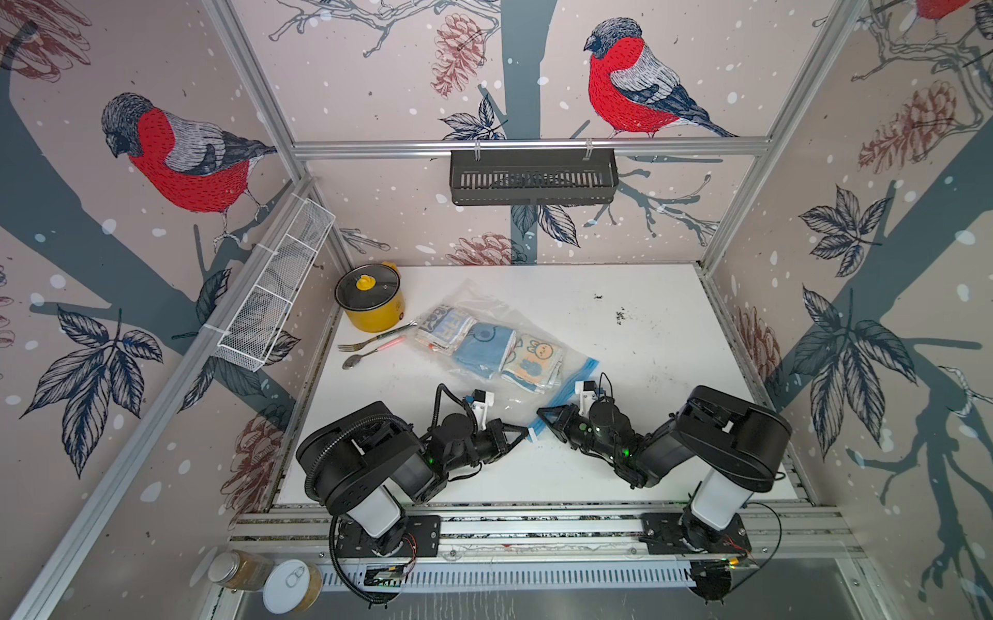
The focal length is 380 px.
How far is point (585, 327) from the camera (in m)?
1.08
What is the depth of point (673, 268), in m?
1.23
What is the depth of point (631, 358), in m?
1.01
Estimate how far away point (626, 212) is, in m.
1.13
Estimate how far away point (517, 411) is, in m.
0.88
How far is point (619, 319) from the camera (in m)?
1.10
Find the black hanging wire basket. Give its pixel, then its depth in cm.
(480, 177), 95.0 cm
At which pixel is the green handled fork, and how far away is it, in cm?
(342, 346), 103.4 cm
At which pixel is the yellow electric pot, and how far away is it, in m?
(370, 294), 1.090 m
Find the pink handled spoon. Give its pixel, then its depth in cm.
(351, 361), 101.4 cm
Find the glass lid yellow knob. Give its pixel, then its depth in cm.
(360, 287), 100.4 cm
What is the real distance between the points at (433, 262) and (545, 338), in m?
0.47
